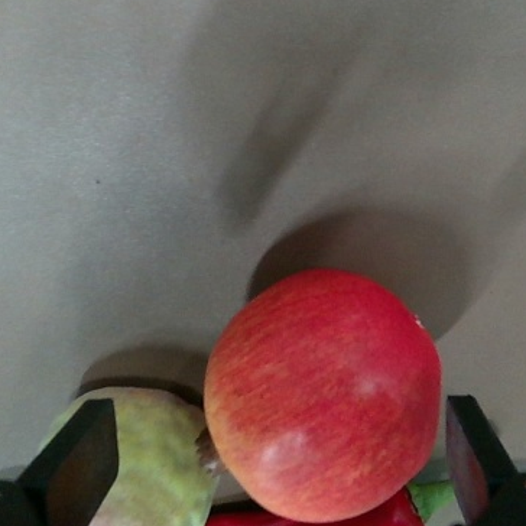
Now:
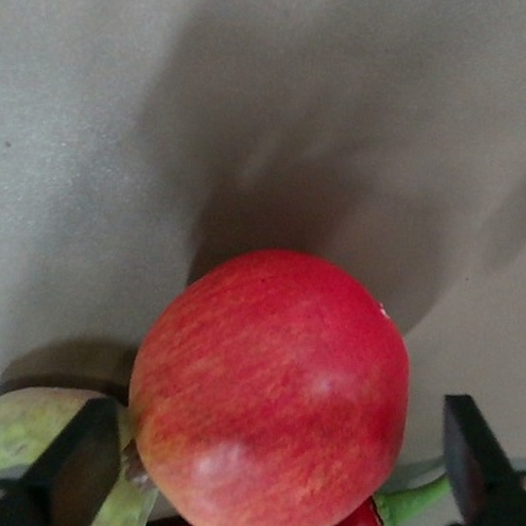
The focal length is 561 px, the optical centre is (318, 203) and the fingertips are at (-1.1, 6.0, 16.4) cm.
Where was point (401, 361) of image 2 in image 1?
[434, 365]
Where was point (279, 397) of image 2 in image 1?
[335, 395]
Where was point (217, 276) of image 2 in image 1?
[277, 293]
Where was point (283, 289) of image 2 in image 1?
[335, 305]
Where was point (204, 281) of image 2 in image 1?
[265, 296]
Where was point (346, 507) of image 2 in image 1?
[390, 489]
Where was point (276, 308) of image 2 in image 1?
[329, 321]
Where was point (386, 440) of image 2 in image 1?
[423, 431]
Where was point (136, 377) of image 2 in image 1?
[211, 379]
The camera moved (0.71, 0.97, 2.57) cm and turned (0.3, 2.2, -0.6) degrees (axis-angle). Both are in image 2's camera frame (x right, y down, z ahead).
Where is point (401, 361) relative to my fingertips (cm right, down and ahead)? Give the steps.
Match in image 1: (434, 365)
Lens distortion: small
Corrected for the turn = (434, 365) rotated by (-0.3, -2.2, 0.6) degrees = (410, 368)
Disparity in x = 410 - 401 = 9 px, too small to triangulate
Depth by eye: about 15.8 cm
Right of the camera = (x - centre x) * depth / focal length = (401 - 318) * 15.8 / 561 = 2.3 cm
Down from the camera = (y - centre y) * depth / focal length = (361 - 203) * 15.8 / 561 = 4.4 cm
Offset = (right, down, depth) - fingertips = (2.3, 4.4, 15.8) - (-1.1, 6.0, 16.4) = (3.4, -1.6, -0.6) cm
Between the fingers? maybe
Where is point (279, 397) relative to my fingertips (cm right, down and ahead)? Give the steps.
Match in image 1: (335, 395)
Lens distortion: small
Corrected for the turn = (335, 395) rotated by (-0.3, -2.2, 0.6) degrees = (311, 398)
Disparity in x = 311 - 279 = 32 px
Pixels from centre = 311 - 318 = -7 px
Depth = (focal length * move right - pixels from centre * move ahead) / disparity = (561 * 0.71 - (-7) * 2.57) / 32 = (398.31 - (-17.99)) / 32 = 416.3 / 32 = 13.0 cm
Right of the camera = (x - centre x) * depth / focal length = (279 - 318) * 13.0 / 561 = -0.9 cm
Down from the camera = (y - centre y) * depth / focal length = (397 - 203) * 13.0 / 561 = 4.5 cm
Offset = (right, down, depth) - fingertips = (-0.9, 4.5, 13.0) - (-1.1, 6.0, 16.4) = (0.2, -1.5, -3.4) cm
Between the fingers? no
